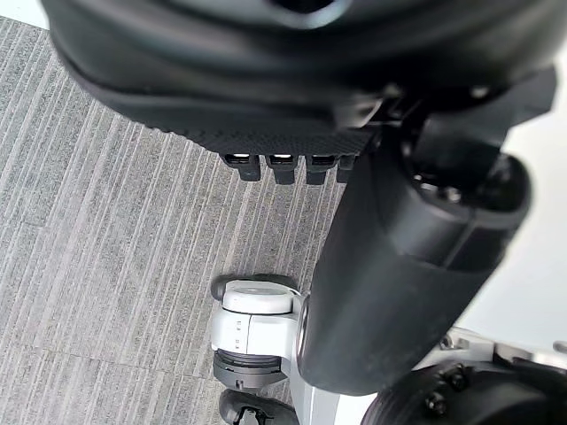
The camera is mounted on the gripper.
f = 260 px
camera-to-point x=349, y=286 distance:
7.4 cm
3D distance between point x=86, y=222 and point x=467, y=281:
68.4 cm
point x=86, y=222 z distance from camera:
55.2 cm
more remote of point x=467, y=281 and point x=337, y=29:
Point x=467, y=281
